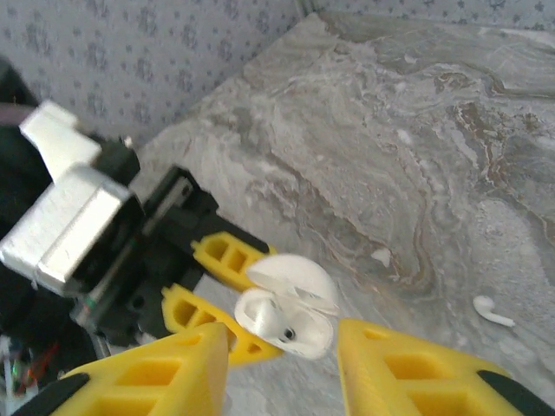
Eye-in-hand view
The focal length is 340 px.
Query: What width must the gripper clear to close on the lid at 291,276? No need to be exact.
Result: 0.02 m
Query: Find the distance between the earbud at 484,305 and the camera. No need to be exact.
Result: 0.28 m
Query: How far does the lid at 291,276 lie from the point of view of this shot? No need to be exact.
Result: 0.15 m
